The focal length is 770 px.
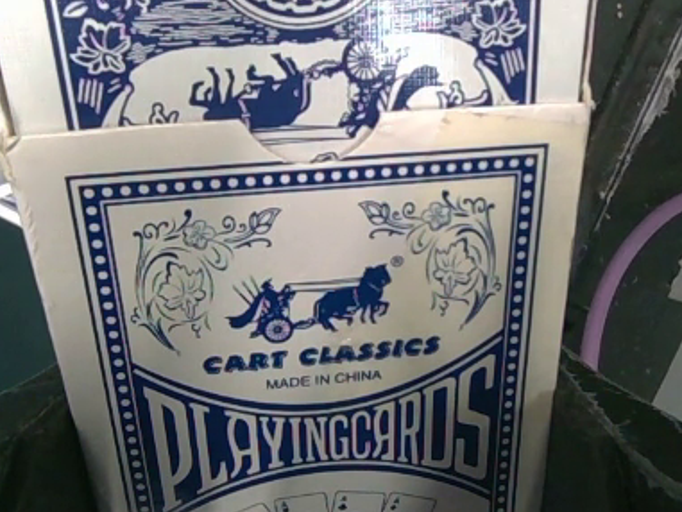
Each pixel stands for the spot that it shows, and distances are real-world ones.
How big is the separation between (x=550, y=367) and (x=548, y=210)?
2.3 cm

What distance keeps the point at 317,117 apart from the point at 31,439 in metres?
0.05

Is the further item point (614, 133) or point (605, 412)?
point (614, 133)

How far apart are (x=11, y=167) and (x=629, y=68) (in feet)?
0.98

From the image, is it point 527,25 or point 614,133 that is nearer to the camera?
point 527,25

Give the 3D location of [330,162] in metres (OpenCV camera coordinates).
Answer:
(-0.001, -0.011, 0.086)

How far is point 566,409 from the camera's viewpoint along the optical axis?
10.0cm

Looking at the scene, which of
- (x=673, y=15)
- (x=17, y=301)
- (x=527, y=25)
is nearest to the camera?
(x=527, y=25)

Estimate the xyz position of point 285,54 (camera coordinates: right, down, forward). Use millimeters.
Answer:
(-6, -21, 80)

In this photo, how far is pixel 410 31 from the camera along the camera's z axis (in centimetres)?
8.1

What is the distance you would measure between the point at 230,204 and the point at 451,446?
0.120ft

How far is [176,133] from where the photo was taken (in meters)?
0.08

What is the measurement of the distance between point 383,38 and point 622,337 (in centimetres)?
32.2

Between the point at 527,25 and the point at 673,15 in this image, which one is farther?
the point at 673,15

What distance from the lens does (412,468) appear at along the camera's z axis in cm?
8.0

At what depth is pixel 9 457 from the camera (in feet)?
0.28

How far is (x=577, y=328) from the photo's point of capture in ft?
1.20

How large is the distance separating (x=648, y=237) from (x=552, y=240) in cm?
28.3

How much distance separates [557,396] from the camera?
104 mm

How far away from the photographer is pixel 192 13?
78 mm

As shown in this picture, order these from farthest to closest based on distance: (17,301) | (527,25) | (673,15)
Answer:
(17,301) > (673,15) > (527,25)

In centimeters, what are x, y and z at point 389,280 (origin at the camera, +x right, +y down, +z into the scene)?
(0.6, 0.3, 9.3)

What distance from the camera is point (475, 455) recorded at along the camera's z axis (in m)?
0.08
